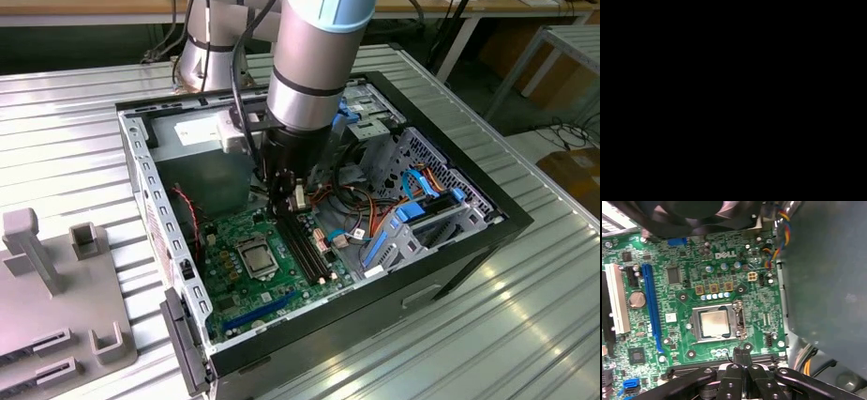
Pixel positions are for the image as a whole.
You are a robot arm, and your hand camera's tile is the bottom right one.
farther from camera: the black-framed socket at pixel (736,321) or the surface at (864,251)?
the black-framed socket at pixel (736,321)
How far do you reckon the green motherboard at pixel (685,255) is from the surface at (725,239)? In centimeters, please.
5.5cm
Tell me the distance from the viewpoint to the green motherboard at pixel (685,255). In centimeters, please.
20.9cm
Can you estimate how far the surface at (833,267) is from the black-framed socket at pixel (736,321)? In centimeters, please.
12.9cm
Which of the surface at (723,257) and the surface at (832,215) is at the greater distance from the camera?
the surface at (723,257)
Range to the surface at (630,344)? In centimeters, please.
21.5cm
